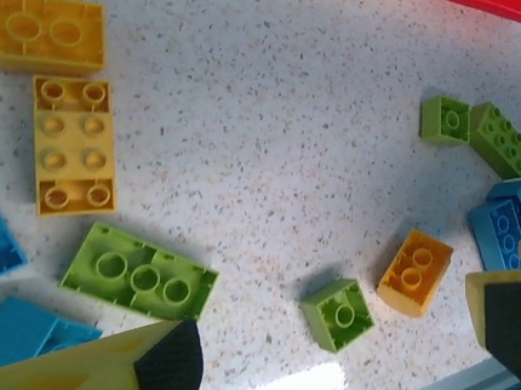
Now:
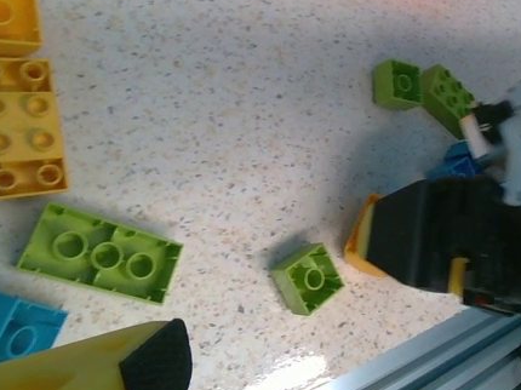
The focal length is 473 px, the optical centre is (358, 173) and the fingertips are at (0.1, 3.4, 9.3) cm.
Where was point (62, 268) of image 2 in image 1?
[102, 287]
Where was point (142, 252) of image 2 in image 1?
[179, 278]
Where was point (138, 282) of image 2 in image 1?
[173, 307]
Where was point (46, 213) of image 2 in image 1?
[92, 233]
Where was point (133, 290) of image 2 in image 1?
[167, 314]
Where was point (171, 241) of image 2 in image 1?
[207, 268]
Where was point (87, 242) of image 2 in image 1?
[128, 264]
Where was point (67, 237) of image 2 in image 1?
[109, 257]
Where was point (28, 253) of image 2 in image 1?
[71, 271]
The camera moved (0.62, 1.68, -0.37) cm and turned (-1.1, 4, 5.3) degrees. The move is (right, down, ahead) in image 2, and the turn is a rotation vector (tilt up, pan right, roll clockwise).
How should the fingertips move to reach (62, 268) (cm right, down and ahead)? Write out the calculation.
Same point in image 1: (102, 287)
Lens distortion: small
Corrected for the turn = (102, 287) rotated by (1.1, -4, -5.3) degrees = (71, 307)
Parallax in y = 307 - 268 = 39 px
Pixels from centre = 307 - 173 = 134 px
Depth = (focal length · move down - pixels from centre · move ahead) / parallax = (473 · 1.68 - 134 · (-0.37)) / 39 = (794.64 - (-49.58)) / 39 = 844.22 / 39 = 21.6 cm
Right of the camera ≈ -13.7 cm
Down from the camera ≈ 4.4 cm
Offset = (right, down, depth) - fingertips = (-13.7, 4.4, 21.6) - (0.1, 3.4, 9.3) = (-13.8, 1.0, 12.3) cm
If I closed now, would that point be between the fingertips? no
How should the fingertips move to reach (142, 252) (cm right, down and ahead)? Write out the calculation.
Same point in image 1: (179, 278)
Lens distortion: small
Corrected for the turn = (179, 278) rotated by (1.1, -4, -5.3) degrees = (152, 289)
Parallax in y = 289 - 252 = 37 px
Pixels from centre = 289 - 173 = 116 px
Depth = (focal length · move down - pixels from centre · move ahead) / parallax = (473 · 1.68 - 116 · (-0.37)) / 37 = (794.64 - (-42.92)) / 37 = 837.56 / 37 = 22.6 cm
Right of the camera = (x - centre x) · depth / focal length = (142 - 358) · 22.6 / 473 = -10.3 cm
Down from the camera = (y - centre y) · depth / focal length = (252 - 173) · 22.6 / 473 = 3.8 cm
Offset = (right, down, depth) - fingertips = (-10.3, 3.8, 22.6) - (0.1, 3.4, 9.3) = (-10.4, 0.4, 13.3) cm
If I closed now, would that point be between the fingertips? no
